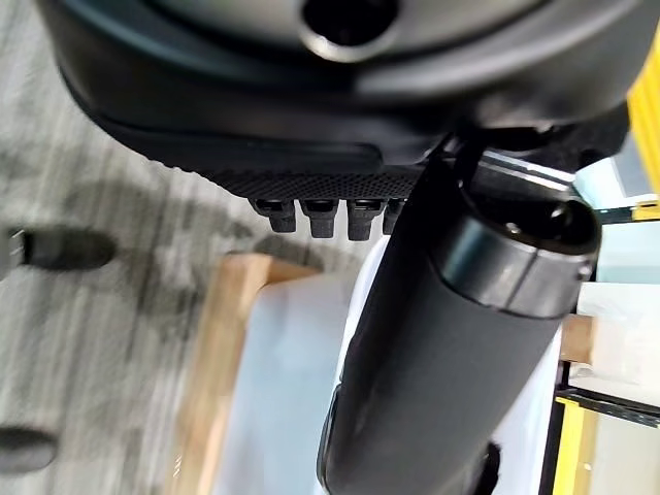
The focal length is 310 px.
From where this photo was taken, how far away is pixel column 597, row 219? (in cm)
6.2 centimeters, roughly.
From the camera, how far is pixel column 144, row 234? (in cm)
The camera is 55.3 centimeters from pixel column 144, row 234.
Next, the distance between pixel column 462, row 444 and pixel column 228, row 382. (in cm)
It comes to 48.0 centimeters.
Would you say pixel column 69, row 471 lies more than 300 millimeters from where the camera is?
Yes
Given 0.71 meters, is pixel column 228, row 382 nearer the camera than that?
Yes
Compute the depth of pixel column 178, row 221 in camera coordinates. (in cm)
It's roughly 58.4 centimeters from the lens.
